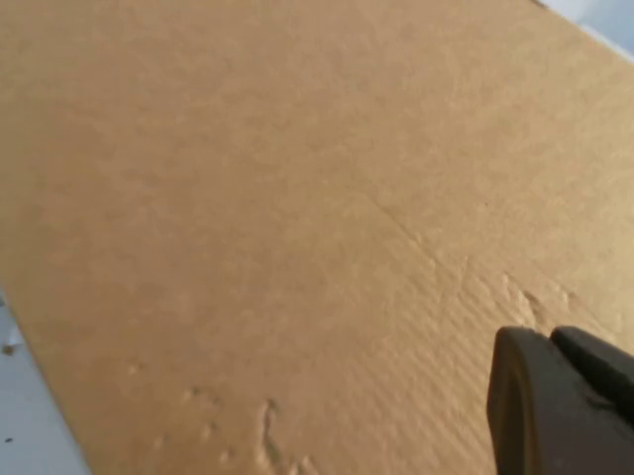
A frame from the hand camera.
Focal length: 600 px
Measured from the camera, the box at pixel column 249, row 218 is 20.8 cm away.
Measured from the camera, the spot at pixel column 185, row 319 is 18.3 cm away.
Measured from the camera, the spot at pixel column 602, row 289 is 20.9 cm away.
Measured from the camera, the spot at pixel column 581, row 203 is 23.3 cm away.
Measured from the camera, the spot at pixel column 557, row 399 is 8.8 cm away.
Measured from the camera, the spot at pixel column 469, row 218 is 22.2 cm away.
